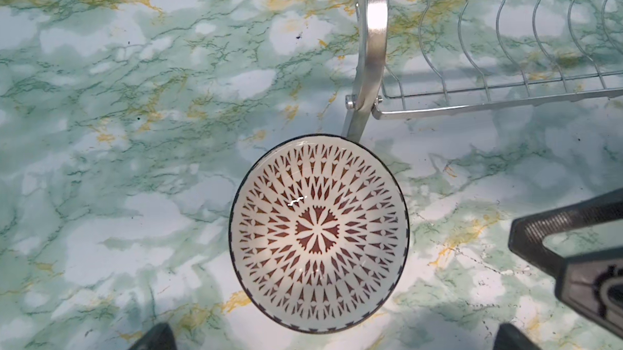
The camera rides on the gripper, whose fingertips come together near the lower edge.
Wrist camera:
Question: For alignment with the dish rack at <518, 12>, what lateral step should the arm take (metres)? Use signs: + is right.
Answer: 0.197

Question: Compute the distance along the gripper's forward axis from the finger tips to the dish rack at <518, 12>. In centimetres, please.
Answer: 31.5

